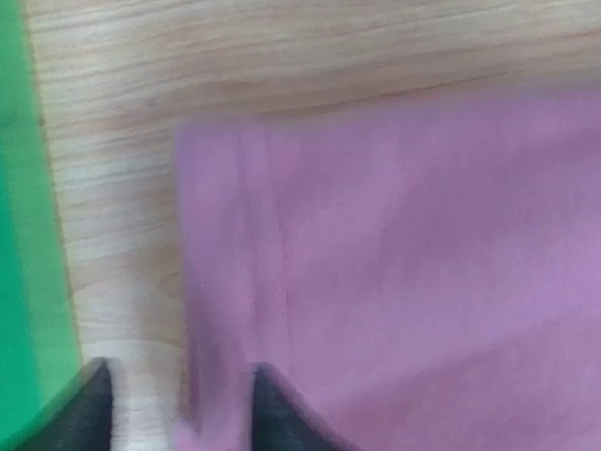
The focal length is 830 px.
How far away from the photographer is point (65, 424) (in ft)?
0.338

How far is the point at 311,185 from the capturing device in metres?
0.215

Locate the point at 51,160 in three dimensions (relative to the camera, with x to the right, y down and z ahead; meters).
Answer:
(-0.065, -0.017, 0.212)

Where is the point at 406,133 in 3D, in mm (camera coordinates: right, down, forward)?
(26, -23, 215)

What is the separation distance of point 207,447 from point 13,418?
0.053 m

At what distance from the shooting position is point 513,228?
0.713 feet

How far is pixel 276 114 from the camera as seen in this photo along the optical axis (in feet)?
0.701

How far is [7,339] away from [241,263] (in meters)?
0.067

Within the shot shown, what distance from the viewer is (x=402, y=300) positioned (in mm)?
217

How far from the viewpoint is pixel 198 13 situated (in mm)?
211

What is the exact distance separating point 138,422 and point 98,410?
0.111m

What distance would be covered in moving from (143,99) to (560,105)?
0.104 metres

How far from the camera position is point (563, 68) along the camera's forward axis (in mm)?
216

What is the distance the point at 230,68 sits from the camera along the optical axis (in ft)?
0.697

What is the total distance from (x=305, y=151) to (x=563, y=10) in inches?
2.78

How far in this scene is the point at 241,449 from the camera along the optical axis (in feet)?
0.714

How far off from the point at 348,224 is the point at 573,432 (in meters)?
0.079

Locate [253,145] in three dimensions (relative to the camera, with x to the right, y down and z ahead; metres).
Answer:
(-0.013, -0.020, 0.214)
